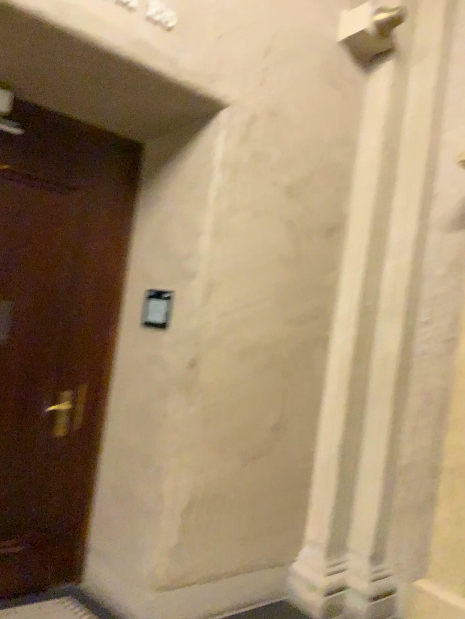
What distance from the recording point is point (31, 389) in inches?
106

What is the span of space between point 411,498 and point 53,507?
6.72 ft

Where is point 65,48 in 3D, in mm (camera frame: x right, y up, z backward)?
(-721, 1114, -2230)

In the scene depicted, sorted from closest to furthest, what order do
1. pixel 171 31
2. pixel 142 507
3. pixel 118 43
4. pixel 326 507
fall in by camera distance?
1. pixel 118 43
2. pixel 171 31
3. pixel 142 507
4. pixel 326 507

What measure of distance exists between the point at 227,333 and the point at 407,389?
1192 mm

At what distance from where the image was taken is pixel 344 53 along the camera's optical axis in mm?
3205

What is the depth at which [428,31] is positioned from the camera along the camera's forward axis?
3295mm

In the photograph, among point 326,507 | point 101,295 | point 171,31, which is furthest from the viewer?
point 326,507

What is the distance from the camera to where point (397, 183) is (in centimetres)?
326

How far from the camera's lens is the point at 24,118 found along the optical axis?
2613 mm

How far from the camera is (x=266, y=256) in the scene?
115 inches

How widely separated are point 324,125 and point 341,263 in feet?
2.74

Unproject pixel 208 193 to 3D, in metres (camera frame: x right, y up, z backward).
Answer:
(-0.13, 0.59, -2.66)

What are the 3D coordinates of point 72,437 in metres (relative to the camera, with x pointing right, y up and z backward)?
(-0.89, -0.72, -2.87)

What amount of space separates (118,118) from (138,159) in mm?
299

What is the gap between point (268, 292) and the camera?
294cm

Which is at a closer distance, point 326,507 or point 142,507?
point 142,507

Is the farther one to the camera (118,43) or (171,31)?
(171,31)

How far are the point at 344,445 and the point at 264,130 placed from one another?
1914 millimetres

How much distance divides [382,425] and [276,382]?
2.41 feet

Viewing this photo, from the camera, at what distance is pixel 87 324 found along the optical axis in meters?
2.89

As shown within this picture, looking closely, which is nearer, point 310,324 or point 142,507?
point 142,507

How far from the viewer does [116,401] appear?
2.89 m
